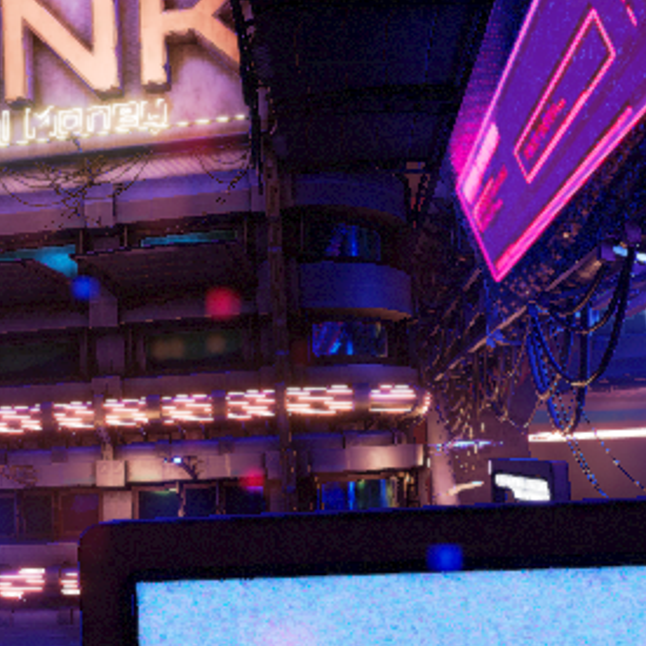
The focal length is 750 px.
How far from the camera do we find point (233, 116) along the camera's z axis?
21674 millimetres

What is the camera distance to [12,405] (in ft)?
70.6

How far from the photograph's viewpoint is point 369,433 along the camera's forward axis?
2206cm

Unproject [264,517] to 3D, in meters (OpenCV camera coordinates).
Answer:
(-0.33, 1.07, 3.96)

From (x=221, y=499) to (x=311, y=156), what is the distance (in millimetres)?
9966

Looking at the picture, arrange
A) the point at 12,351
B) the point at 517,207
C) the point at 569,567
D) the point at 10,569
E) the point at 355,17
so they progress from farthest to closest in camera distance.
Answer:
1. the point at 12,351
2. the point at 10,569
3. the point at 517,207
4. the point at 355,17
5. the point at 569,567

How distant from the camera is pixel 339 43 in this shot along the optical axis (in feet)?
52.0

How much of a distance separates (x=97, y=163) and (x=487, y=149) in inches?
462

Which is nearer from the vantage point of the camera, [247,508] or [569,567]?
[569,567]

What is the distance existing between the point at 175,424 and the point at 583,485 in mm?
61531

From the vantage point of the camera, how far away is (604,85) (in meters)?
10.9

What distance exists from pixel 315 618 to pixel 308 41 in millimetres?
13622

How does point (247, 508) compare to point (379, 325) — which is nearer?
point (247, 508)

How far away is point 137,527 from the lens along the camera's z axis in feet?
13.0

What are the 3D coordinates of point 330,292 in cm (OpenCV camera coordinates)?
(8, -75, 2199)

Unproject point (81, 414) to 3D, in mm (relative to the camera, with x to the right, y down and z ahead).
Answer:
(-6935, 2663, 20563)

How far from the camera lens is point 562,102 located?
12.3m

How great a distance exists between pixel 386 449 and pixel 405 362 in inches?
152

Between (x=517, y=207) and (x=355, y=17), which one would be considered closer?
(x=355, y=17)

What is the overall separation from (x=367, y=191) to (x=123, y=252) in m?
8.41

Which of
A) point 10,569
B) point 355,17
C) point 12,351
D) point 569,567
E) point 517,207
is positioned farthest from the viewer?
point 12,351

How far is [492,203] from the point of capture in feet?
57.4

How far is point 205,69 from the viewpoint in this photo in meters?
21.9
